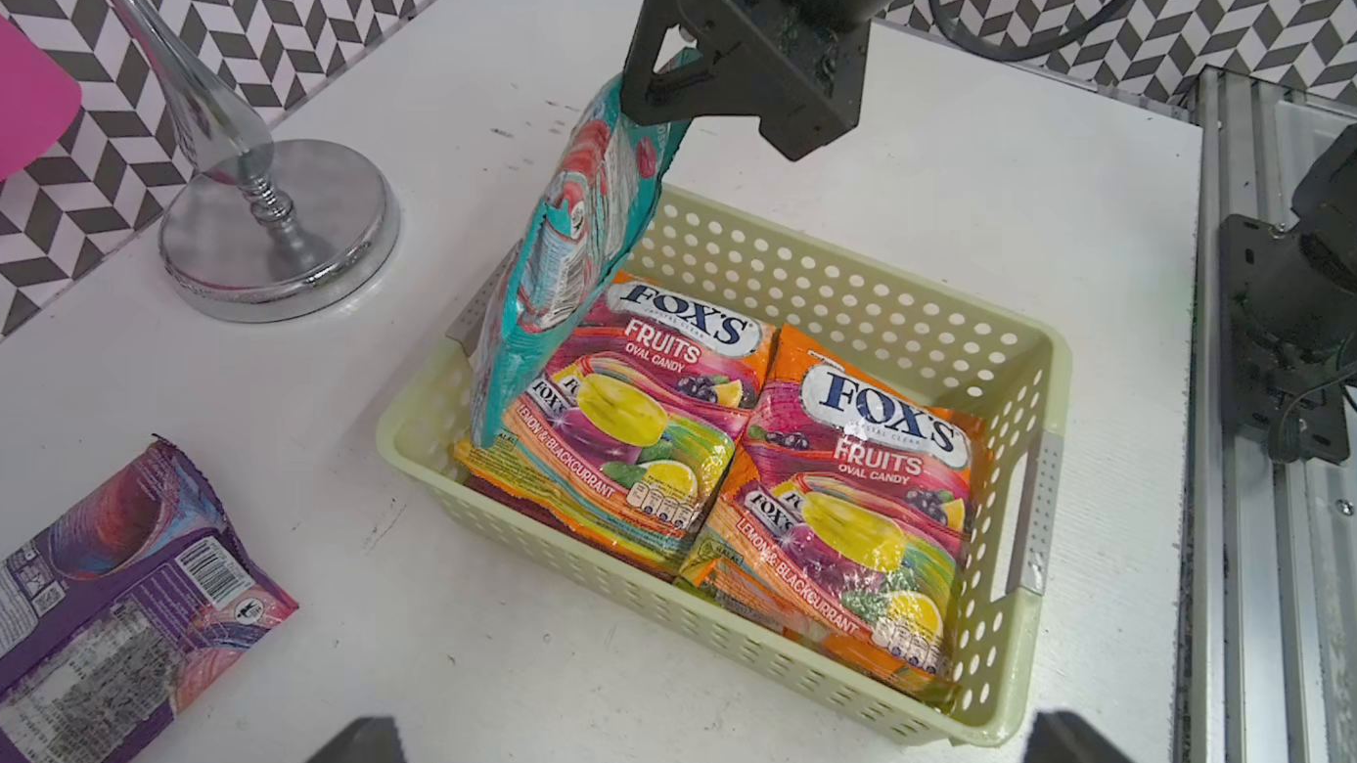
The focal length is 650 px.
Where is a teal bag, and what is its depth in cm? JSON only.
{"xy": [569, 240], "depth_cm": 23.7}
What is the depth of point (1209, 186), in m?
0.527
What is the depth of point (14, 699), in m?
0.288
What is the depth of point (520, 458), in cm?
33.0
